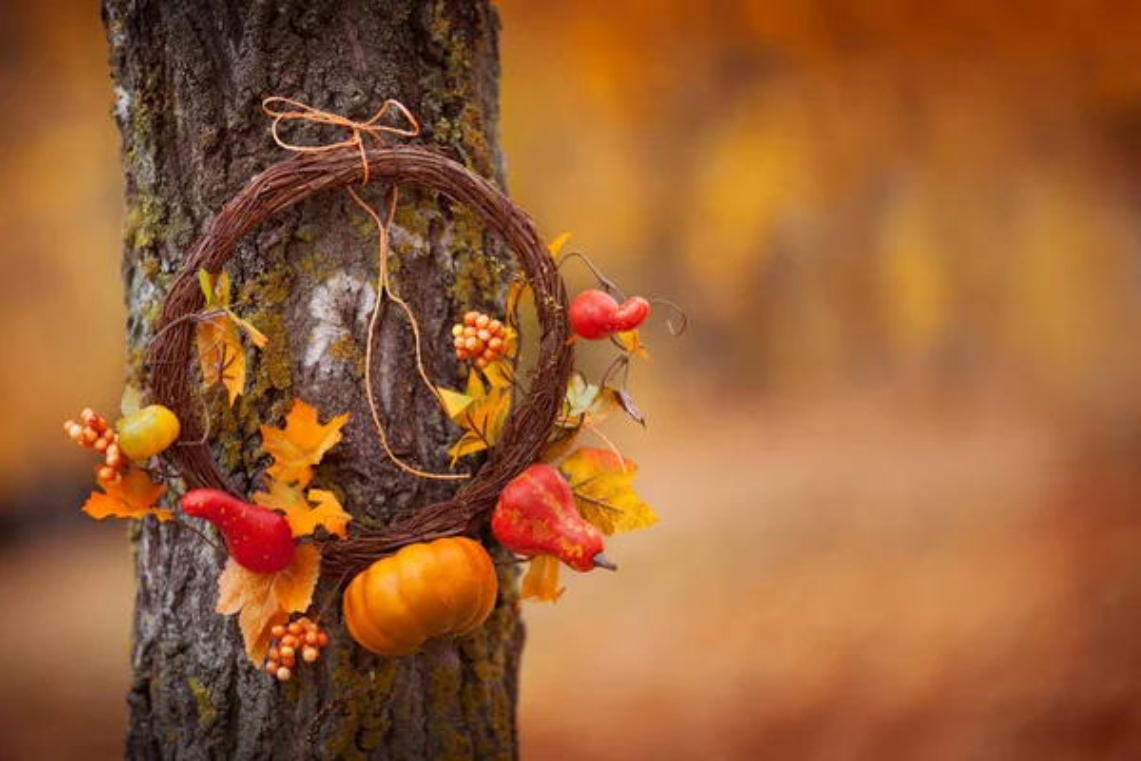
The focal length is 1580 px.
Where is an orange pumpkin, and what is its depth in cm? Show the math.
Pixel: (421, 596)
Endpoints: (347, 623), (493, 567)
Size in pixels = √((493 - 347)² + (623 - 567)²) = 156 px
Actual size ≈ 9.1 cm
Depth = focal length · actual size / size in pixels = 1580 · 9.1 / 156 = 92.2 cm
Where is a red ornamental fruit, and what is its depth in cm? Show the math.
Pixel: (546, 520)
Endpoints: (504, 487), (615, 569)
Size in pixels = √((615 - 504)² + (569 - 487)²) = 138 px
Actual size ≈ 8.0 cm
Depth = focal length · actual size / size in pixels = 1580 · 8.0 / 138 = 91.6 cm
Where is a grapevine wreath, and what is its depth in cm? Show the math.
Pixel: (299, 448)
Endpoints: (71, 436), (641, 419)
Size in pixels = √((641 - 71)² + (436 - 419)²) = 570 px
Actual size ≈ 33.6 cm
Depth = focal length · actual size / size in pixels = 1580 · 33.6 / 570 = 93.1 cm
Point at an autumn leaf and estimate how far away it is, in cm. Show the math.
Pixel: (223, 337)
Endpoints: (213, 276), (232, 404)
Size in pixels = √((232 - 213)² + (404 - 276)²) = 129 px
Actual size ≈ 7.5 cm
Depth = focal length · actual size / size in pixels = 1580 · 7.5 / 129 = 91.9 cm
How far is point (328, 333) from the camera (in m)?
0.971
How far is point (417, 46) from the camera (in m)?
0.985
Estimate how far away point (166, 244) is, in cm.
99.2
